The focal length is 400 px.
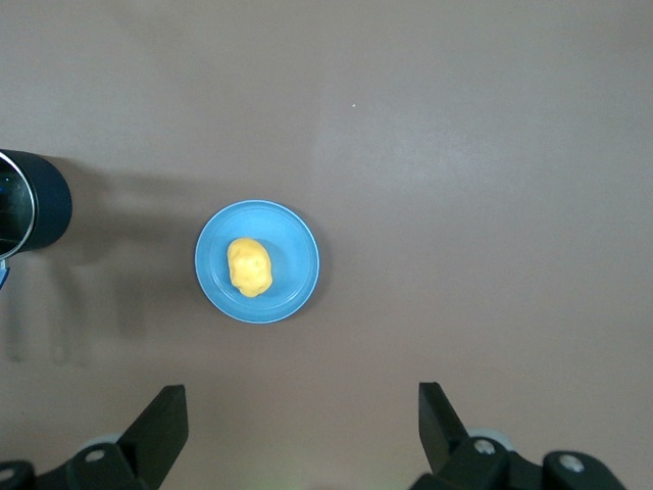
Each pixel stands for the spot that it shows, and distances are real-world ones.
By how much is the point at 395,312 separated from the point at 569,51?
1.554 feet

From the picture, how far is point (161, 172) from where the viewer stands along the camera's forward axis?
0.630 metres

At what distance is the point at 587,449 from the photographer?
67.4 centimetres

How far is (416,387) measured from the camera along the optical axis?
2.194 feet

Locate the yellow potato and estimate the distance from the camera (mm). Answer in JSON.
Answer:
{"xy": [250, 266], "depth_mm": 593}

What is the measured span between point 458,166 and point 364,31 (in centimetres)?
24.8

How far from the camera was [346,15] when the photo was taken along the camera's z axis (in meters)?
0.584

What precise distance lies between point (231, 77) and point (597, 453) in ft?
2.862

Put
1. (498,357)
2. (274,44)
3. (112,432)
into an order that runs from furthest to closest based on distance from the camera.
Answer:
1. (112,432)
2. (498,357)
3. (274,44)

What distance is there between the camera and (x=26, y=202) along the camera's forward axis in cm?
59.2

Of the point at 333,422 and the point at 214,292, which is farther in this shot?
the point at 333,422

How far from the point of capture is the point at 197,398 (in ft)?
2.258

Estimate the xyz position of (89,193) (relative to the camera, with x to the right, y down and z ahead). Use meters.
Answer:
(-0.392, -0.087, 0.640)

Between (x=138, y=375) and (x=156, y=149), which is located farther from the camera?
(x=138, y=375)

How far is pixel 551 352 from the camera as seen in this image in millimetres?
650

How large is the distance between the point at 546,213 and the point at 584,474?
23.81 inches

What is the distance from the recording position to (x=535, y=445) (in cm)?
67.6

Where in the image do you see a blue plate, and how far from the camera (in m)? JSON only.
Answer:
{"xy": [291, 291], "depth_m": 0.641}

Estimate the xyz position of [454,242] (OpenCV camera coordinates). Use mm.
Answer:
(200, -7, 629)

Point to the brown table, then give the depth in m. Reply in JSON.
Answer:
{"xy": [459, 153], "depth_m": 0.607}

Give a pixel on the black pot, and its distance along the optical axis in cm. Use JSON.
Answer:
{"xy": [36, 201], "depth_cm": 56.0}
